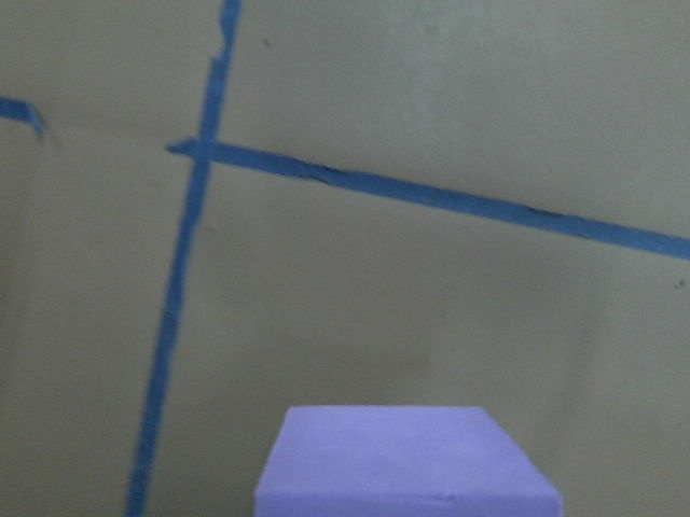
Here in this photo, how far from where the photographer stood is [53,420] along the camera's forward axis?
259 mm

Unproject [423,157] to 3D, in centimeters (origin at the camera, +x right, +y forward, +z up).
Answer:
(3.9, 25.5, 5.1)

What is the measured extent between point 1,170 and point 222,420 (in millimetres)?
174

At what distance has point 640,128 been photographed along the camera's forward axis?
253 millimetres

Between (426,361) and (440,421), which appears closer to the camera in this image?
(440,421)

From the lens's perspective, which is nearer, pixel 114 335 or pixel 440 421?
pixel 440 421

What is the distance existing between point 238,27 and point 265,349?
0.547ft

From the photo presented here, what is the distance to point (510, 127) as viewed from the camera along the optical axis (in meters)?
0.254

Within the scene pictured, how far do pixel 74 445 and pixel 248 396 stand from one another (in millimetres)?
95

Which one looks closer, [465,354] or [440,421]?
[440,421]

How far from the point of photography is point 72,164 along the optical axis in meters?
0.259

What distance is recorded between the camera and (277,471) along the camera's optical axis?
14.1 cm

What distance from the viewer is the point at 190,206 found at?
0.257 metres

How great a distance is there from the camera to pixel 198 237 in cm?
25.7

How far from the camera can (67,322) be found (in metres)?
0.259

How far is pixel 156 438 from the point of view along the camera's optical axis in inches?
10.15

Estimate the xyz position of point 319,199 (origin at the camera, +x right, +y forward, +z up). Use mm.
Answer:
(-14, 256, 29)

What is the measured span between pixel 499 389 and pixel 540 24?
188 millimetres

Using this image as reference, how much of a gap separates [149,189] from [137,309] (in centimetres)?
6.3

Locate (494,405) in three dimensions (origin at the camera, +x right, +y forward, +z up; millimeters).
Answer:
(75, 254, -76)

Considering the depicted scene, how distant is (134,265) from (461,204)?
0.172m
